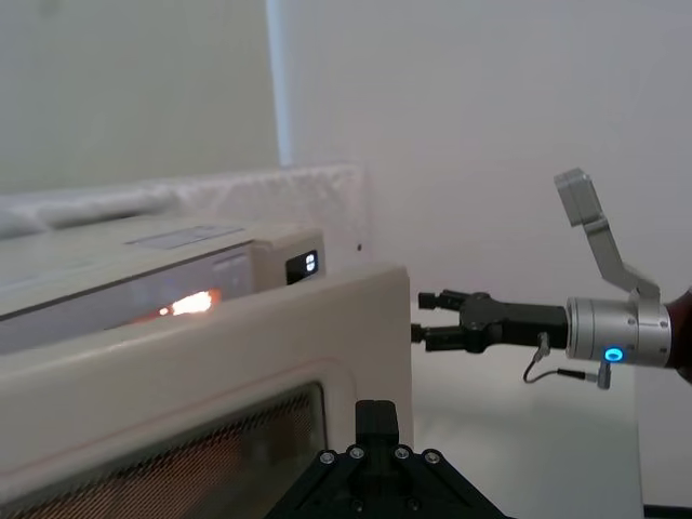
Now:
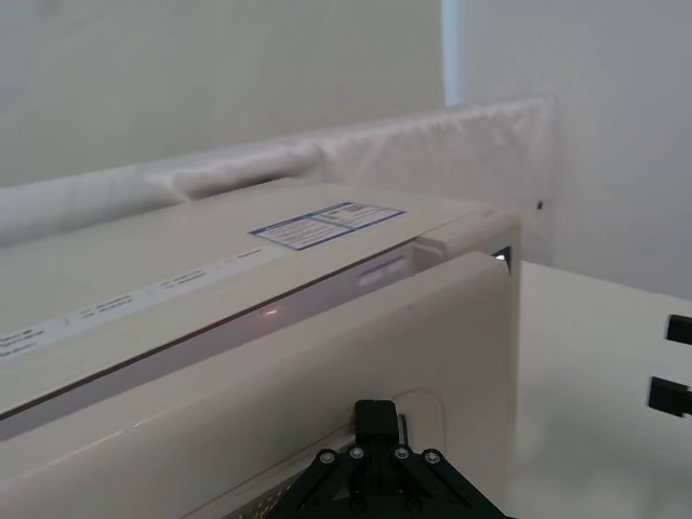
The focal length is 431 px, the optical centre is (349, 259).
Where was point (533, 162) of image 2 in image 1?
[351, 213]
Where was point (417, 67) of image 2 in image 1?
[255, 134]
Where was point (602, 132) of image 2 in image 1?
[399, 191]
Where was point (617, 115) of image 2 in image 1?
[407, 179]
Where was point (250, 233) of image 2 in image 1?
[124, 244]
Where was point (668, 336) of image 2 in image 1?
[420, 306]
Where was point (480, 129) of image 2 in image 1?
[307, 185]
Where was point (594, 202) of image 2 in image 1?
[398, 244]
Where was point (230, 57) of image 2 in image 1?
[87, 113]
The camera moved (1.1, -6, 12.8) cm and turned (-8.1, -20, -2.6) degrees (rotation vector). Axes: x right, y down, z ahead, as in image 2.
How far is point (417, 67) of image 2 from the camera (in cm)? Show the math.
Match in image 1: (255, 134)
Lens distortion: small
Corrected for the turn = (255, 134) rotated by (8.1, 20, 2.6) degrees = (414, 65)
Disparity in x = 414 - 417 = -3 px, too small to triangulate
Depth ≈ 83.2 cm
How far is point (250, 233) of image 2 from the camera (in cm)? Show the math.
Match in image 1: (124, 244)
Lens distortion: small
Corrected for the turn = (124, 244) rotated by (8.1, 20, 2.6) degrees = (292, 181)
Disparity in y = 181 - 233 = -52 px
Pixels from centre = 181 - 259 = -78 px
Depth = (focal length * move down - pixels from centre * move ahead) / disparity = (431 * (-6) - (-78) * 12.8) / (-52) = (-2586 - (-998.4)) / (-52) = -1587.6 / (-52) = 30.5 cm
